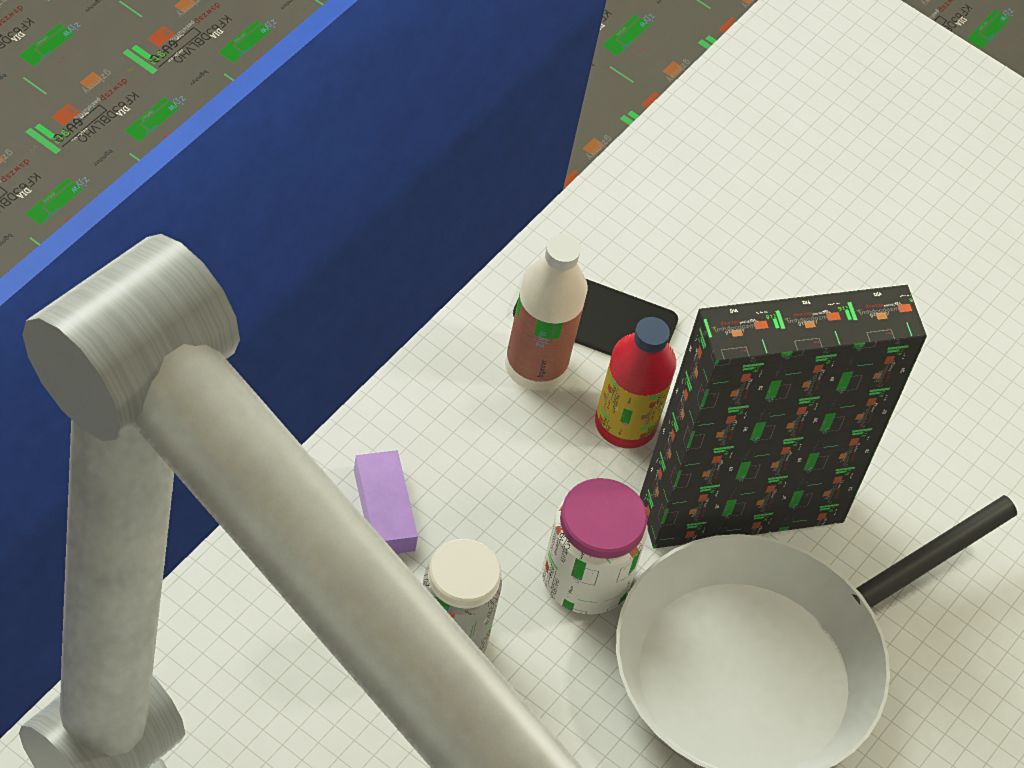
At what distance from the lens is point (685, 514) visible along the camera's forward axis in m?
2.322

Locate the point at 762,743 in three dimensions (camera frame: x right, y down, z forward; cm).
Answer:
(21.6, 30.9, 226.3)

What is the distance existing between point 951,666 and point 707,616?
0.728ft

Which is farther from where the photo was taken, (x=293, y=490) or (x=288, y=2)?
(x=288, y=2)

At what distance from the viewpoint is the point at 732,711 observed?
2.277 m

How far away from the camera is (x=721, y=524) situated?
2353mm

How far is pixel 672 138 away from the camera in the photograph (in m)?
2.636

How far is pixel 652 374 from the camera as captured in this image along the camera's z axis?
2332mm

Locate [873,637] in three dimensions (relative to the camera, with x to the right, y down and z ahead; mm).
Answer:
(316, 221, 2296)

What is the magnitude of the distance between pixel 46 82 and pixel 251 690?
170.9 centimetres

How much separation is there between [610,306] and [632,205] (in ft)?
0.437

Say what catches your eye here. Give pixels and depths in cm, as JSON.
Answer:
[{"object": "jar", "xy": [595, 546], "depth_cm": 222.7}]

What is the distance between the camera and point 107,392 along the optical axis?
1512 millimetres

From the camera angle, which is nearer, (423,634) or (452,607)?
(423,634)

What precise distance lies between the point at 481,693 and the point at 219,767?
72.5 cm

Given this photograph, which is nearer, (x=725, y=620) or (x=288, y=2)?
(x=725, y=620)

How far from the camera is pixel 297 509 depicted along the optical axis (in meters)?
1.521

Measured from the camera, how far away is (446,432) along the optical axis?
2.405m
